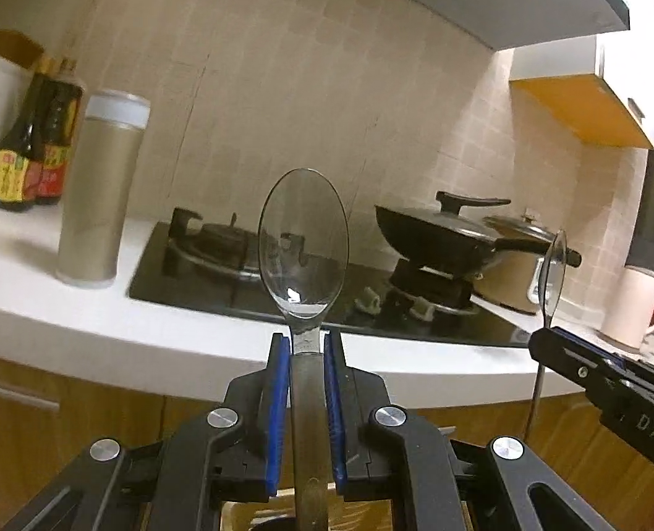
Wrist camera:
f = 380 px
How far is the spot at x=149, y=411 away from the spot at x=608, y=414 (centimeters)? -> Roughly 35.2cm in a straight line.
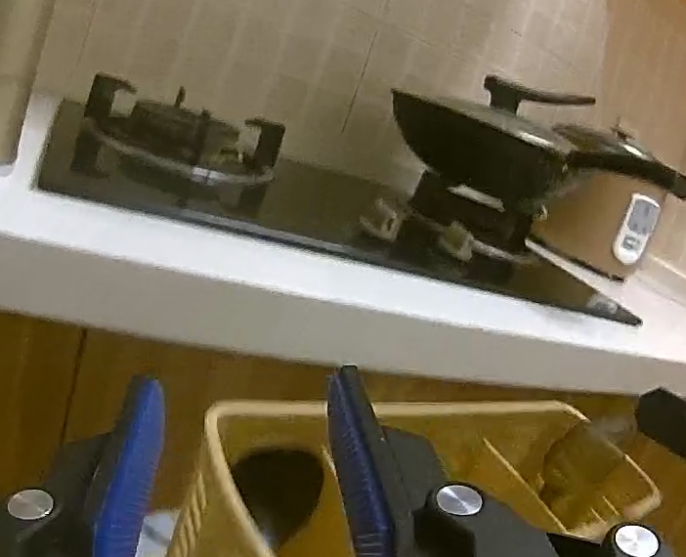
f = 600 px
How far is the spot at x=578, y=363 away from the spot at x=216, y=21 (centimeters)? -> Roughly 69.6cm in a straight line.
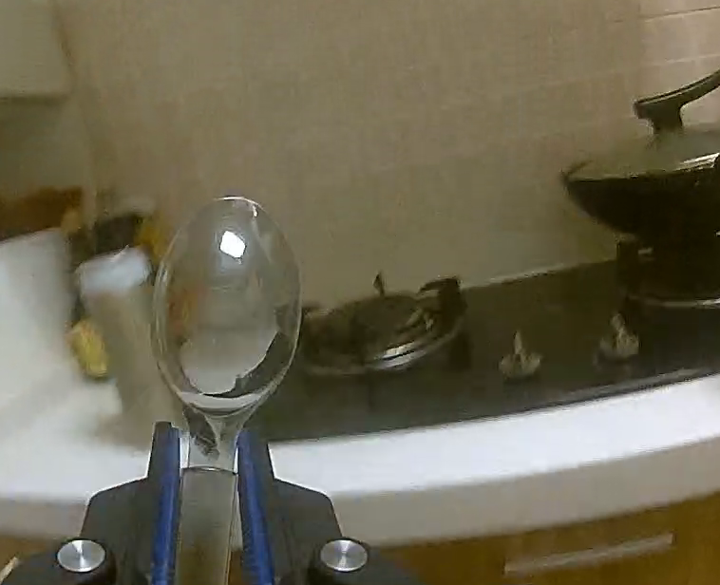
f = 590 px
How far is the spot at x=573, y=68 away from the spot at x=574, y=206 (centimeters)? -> Roughly 22.0cm in a straight line.
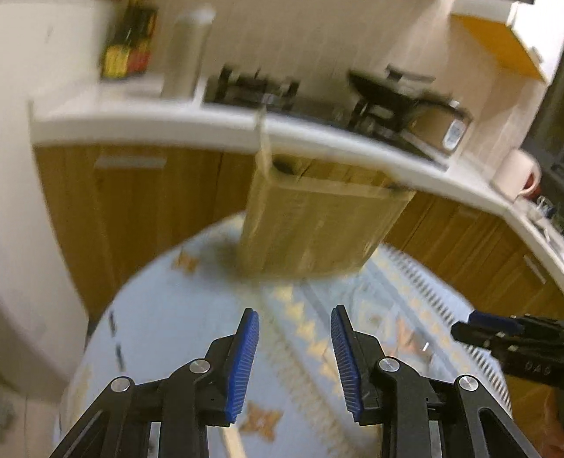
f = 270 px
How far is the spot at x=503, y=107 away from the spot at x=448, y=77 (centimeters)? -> Roughly 40.7cm in a straight line.
